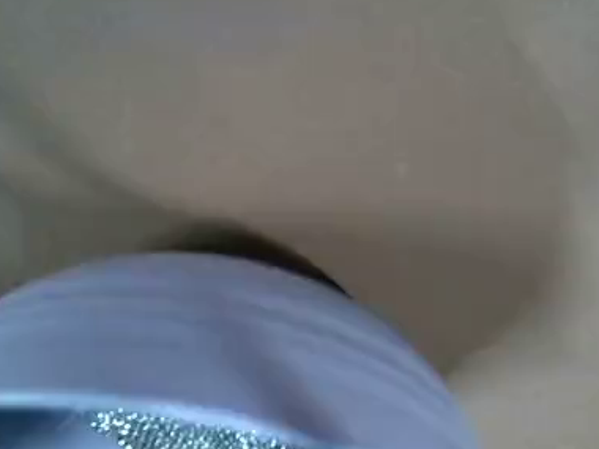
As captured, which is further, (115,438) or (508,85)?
(115,438)

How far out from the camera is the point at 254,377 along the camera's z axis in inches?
3.70

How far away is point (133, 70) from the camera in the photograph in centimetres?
11.6

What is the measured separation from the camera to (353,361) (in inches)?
4.19

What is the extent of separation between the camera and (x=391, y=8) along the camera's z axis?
102mm

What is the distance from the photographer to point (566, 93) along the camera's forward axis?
10.8cm

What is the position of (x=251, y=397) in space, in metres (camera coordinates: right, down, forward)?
(-0.007, 0.026, 0.091)

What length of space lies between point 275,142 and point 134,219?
4.0 cm

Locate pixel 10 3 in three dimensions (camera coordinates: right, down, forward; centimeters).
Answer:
(-4.9, -3.7, 11.0)

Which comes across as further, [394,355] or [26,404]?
[394,355]

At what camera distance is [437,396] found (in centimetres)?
11.7

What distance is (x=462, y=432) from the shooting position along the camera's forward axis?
115mm

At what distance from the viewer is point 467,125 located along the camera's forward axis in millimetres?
114

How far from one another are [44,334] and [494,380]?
0.120m

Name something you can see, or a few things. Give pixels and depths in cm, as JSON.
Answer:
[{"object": "shiny silver cloth", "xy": [208, 446], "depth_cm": 14.5}]

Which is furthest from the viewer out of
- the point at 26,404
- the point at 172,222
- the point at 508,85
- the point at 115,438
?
the point at 115,438

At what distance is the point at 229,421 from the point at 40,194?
3.06 inches
